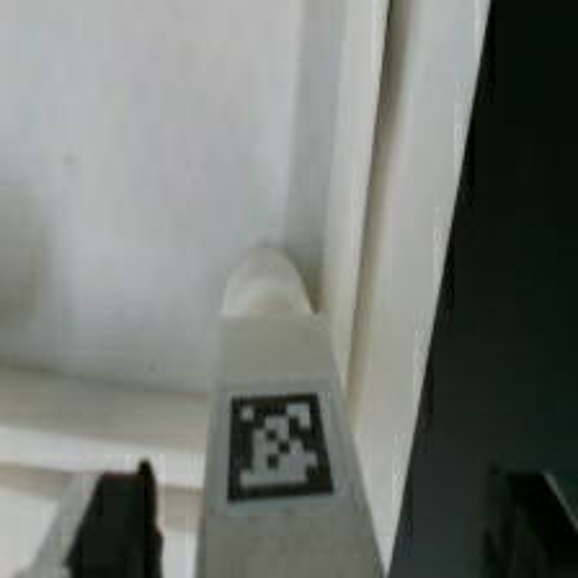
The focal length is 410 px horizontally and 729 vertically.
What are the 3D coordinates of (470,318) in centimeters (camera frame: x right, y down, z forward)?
(7.3, 0.8, 16.8)

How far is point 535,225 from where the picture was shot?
0.545 ft

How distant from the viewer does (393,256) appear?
5.14 inches

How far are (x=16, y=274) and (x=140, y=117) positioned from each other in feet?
0.18

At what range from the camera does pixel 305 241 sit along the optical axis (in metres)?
0.15

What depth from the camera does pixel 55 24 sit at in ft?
0.44

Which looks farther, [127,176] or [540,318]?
[540,318]

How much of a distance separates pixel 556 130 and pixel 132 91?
160 mm

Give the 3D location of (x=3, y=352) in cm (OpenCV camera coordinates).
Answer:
(-10.3, 1.4, 14.6)

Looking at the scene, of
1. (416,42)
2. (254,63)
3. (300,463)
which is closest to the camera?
(300,463)

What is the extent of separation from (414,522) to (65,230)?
0.500 ft

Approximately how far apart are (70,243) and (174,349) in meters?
0.04

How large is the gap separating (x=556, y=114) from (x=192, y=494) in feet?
0.52

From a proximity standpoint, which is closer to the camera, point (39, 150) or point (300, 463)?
point (300, 463)

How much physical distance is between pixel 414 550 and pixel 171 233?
12.7 cm

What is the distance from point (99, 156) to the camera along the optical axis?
0.14 m

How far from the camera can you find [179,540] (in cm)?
13.5

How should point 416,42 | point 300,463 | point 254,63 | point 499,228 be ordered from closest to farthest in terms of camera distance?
point 300,463, point 416,42, point 254,63, point 499,228

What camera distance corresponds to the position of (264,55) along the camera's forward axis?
14.3 cm

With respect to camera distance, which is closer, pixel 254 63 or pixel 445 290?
pixel 254 63

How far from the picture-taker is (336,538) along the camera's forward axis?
2.85 inches

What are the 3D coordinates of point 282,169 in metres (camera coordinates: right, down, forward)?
(-0.004, -0.024, 0.149)

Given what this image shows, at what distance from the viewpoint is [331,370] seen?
10.2 centimetres
